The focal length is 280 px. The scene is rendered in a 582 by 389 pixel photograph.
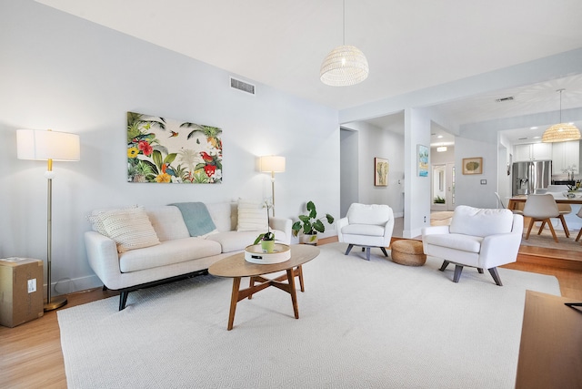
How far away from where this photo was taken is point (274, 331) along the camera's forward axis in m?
2.05

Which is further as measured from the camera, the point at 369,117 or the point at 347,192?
the point at 347,192

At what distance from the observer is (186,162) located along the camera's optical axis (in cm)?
370

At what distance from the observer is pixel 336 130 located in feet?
20.0

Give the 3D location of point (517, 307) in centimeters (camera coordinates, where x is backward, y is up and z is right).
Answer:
(-244, -99, 199)

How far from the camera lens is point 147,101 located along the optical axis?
3.38 metres

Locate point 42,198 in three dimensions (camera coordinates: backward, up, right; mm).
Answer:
(-2713, -36, -2435)

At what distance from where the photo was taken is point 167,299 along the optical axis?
2.68 m

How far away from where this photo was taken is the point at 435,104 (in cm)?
476

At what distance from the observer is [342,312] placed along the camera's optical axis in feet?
7.67

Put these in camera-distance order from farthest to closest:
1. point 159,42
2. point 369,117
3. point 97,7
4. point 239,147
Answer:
point 369,117
point 239,147
point 159,42
point 97,7

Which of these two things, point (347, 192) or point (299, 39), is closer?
point (299, 39)

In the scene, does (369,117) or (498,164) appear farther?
(498,164)

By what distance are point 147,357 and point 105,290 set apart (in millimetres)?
1548

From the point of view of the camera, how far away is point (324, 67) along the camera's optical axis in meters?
2.62

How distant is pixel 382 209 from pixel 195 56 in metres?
3.43

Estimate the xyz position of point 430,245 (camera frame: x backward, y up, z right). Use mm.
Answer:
(-3420, -629, 1723)

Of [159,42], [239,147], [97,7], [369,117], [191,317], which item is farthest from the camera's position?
[369,117]

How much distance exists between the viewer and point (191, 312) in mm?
2395

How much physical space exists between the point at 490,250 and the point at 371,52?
8.87 ft

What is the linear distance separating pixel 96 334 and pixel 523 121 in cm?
877

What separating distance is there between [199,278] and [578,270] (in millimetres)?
4699

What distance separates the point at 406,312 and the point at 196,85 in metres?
3.69
